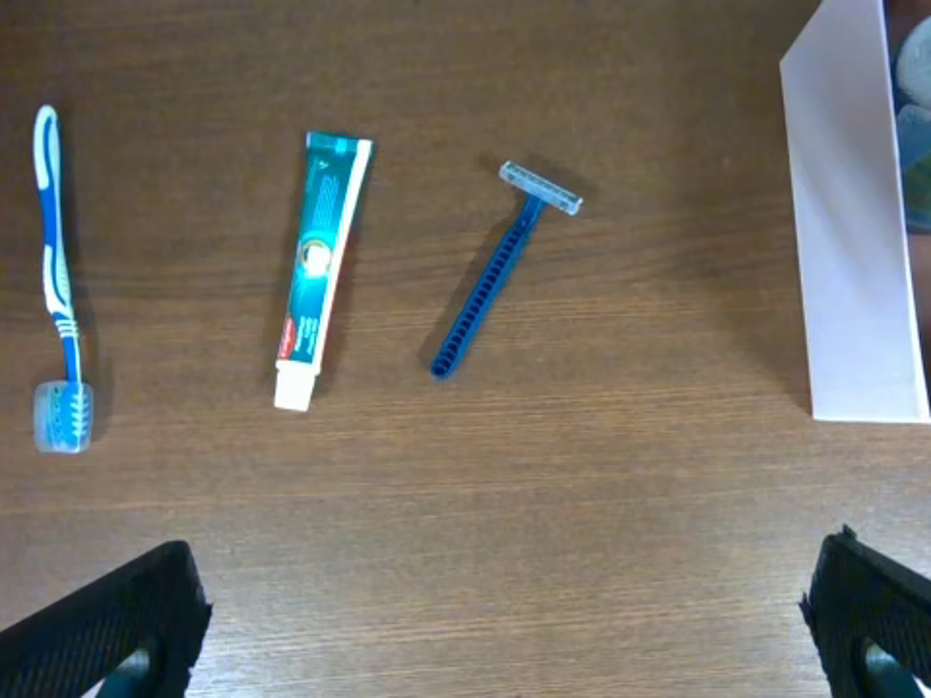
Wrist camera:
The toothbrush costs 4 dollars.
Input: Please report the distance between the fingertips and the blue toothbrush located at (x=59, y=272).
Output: My estimate: 341 mm.
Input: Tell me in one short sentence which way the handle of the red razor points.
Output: The razor is blue, not red, and its handle points down and to the left.
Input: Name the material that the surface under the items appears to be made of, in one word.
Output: Wood
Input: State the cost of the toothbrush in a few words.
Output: 4 dollars
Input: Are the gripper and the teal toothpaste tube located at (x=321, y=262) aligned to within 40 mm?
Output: No.
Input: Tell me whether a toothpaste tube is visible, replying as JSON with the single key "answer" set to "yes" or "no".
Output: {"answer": "yes"}
